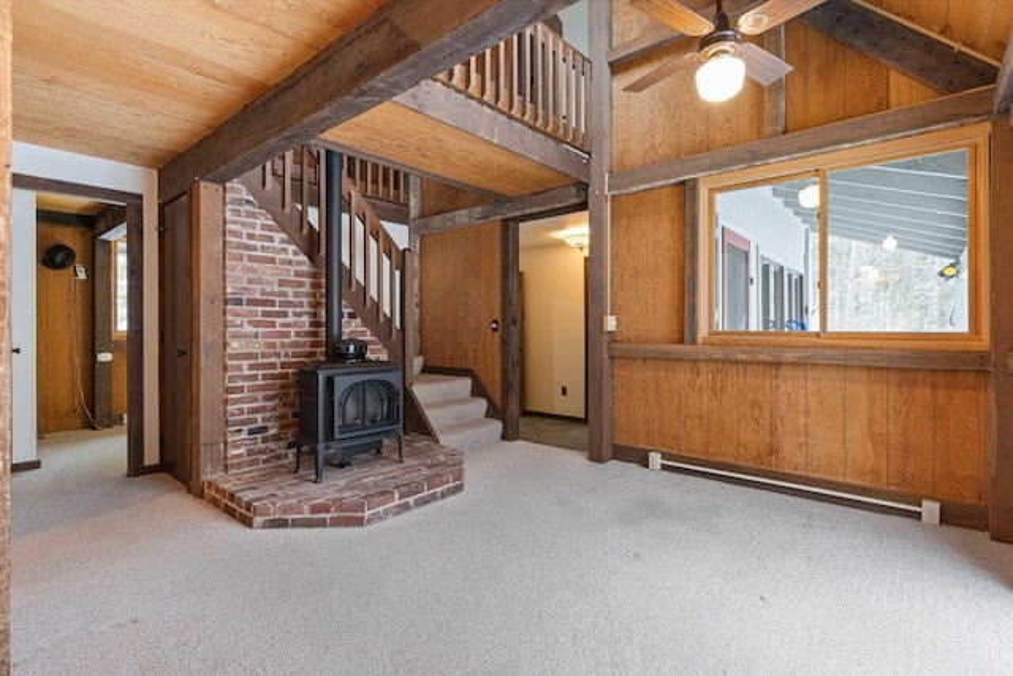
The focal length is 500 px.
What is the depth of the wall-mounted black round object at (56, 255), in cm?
544.9
